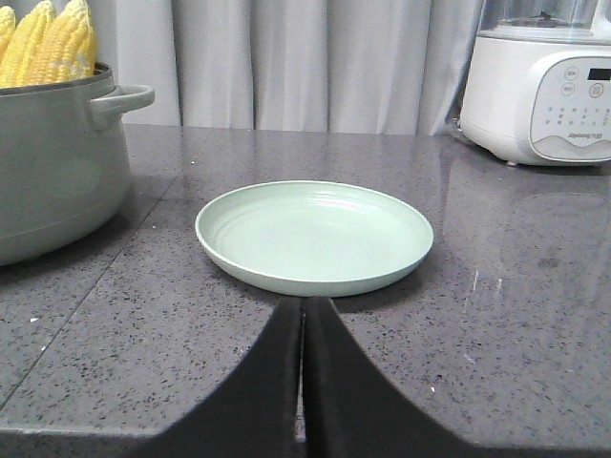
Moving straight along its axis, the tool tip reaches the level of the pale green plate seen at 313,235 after 29 centimetres.
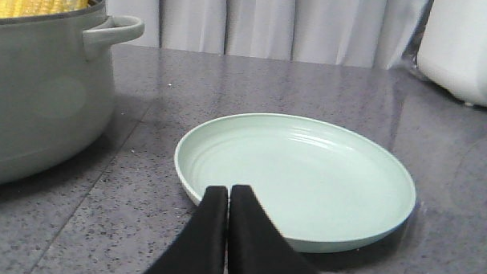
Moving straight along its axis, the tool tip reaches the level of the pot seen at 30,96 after 17 centimetres.
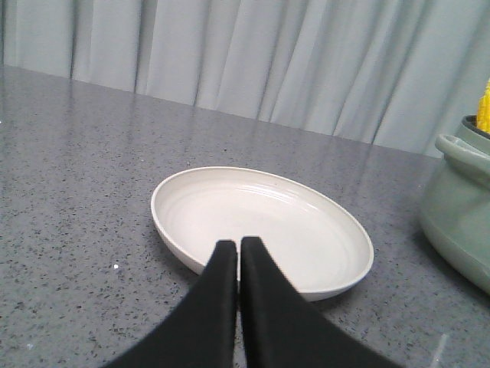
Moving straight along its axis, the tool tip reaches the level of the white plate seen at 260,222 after 22 centimetres.
